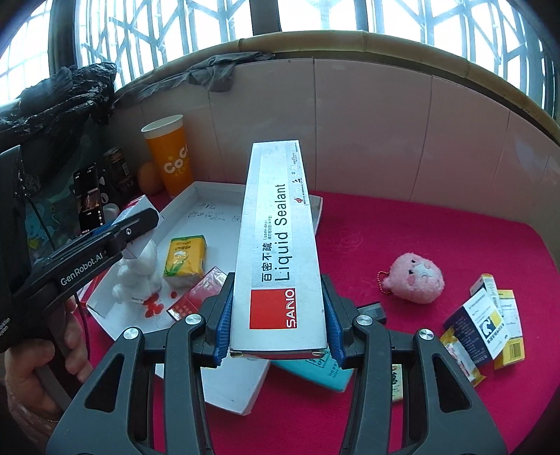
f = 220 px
Planning a pinch grasp on the long silver sealant box at (280, 252): how wide is it?
(A) 4.0 centimetres (B) 1.9 centimetres
Answer: A
distance from camera to the long silver sealant box at (280, 252)?
(A) 6.6 centimetres (B) 17.6 centimetres (C) 28.7 centimetres (D) 10.8 centimetres
Answer: D
